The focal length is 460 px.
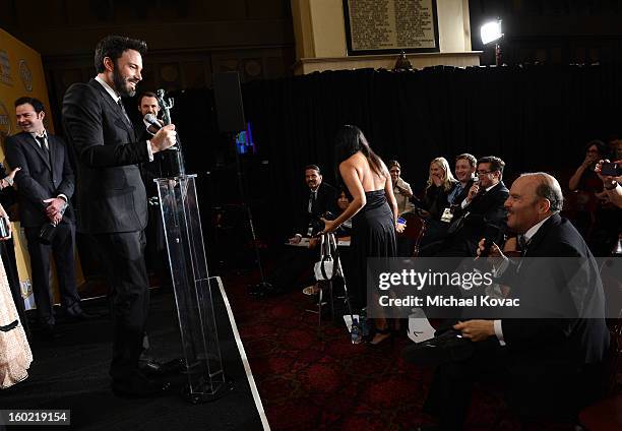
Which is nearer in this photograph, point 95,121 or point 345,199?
point 95,121

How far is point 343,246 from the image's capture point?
13.1 feet

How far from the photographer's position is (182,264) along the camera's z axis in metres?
2.12

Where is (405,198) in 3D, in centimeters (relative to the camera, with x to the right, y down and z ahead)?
(103, -18, 509)

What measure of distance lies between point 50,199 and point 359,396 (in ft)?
8.41

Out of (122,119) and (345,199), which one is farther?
(345,199)

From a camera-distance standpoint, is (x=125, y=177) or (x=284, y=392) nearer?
(x=125, y=177)

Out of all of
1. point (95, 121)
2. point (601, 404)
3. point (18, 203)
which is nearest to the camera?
point (601, 404)

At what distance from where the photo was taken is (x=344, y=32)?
20.6 ft

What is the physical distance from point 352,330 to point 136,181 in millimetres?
1780

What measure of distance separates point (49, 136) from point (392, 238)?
2.70 metres

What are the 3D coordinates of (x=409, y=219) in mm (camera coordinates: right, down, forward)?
(883, 32, 4180)

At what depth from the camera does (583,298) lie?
1632mm

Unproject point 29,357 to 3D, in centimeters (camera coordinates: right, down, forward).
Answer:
(-158, 80, 260)

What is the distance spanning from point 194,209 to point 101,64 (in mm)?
768

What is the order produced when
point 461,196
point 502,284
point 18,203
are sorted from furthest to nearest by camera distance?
point 461,196, point 18,203, point 502,284

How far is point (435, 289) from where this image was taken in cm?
339

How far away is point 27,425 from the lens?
2172 millimetres

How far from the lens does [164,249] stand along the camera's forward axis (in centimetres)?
434

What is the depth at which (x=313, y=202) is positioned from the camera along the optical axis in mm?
4582

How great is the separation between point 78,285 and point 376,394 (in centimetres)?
407

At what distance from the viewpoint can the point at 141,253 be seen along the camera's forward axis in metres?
2.26

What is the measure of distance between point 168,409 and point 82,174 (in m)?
1.14
